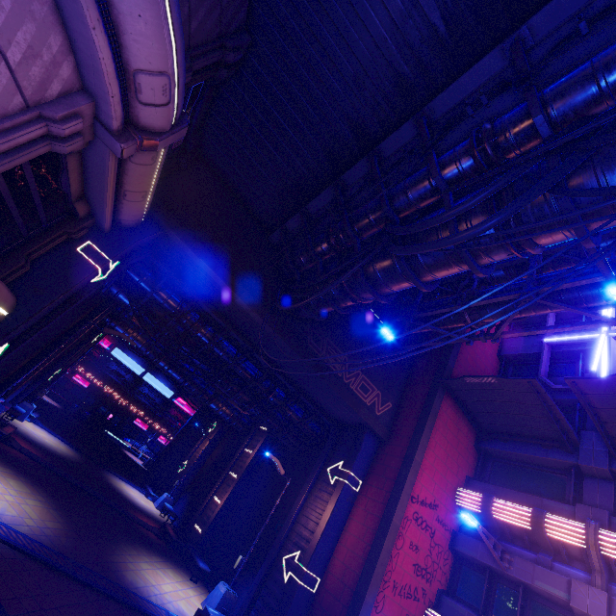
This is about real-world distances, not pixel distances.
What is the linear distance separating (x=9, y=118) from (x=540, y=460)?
19.7m

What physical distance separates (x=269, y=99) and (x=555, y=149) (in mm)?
7570

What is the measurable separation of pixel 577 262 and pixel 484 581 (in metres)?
13.0

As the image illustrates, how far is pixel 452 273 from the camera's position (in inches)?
312

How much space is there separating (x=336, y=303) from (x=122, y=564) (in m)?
12.6

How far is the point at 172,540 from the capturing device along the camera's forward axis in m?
16.8

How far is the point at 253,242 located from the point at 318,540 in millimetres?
12328

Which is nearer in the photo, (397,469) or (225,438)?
(397,469)

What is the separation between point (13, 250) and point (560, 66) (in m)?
13.1

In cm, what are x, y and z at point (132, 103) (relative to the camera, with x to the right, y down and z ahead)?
(-334, -389, 585)

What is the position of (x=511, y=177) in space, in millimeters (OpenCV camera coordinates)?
(3684, -2360, 5574)

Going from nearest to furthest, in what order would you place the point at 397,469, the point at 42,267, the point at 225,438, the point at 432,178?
the point at 432,178 → the point at 42,267 → the point at 397,469 → the point at 225,438

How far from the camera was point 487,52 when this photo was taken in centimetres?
614

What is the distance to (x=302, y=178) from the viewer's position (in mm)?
10664

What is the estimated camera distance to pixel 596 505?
1141 cm

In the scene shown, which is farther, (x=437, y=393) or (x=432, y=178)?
(x=437, y=393)

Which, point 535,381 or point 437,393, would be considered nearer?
point 535,381

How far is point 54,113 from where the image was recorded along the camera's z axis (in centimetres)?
519

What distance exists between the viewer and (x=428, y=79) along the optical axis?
6.93m

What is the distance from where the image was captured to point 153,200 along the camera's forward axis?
35.4 ft

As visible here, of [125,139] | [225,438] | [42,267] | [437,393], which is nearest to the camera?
[125,139]

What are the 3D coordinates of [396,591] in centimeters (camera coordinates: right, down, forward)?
(321, 1032, 1122)

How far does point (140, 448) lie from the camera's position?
48406mm
